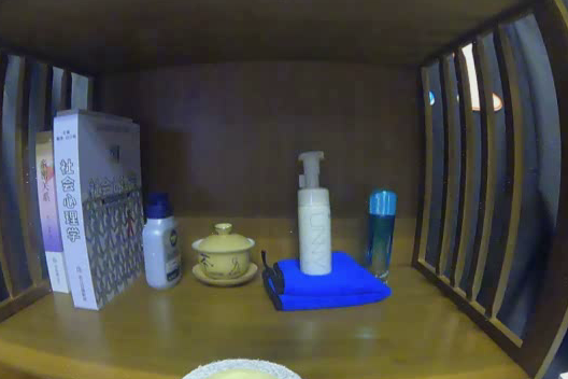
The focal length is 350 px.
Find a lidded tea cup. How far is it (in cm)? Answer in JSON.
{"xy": [225, 254], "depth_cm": 43.1}
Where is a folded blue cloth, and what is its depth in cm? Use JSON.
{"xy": [328, 283], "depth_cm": 39.8}
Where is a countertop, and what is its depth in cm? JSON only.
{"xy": [398, 356], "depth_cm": 26.8}
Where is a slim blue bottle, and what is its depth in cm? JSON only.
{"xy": [381, 229], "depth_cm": 42.4}
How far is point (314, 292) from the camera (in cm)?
38.3
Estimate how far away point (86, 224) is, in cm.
35.7
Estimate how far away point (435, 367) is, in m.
0.243
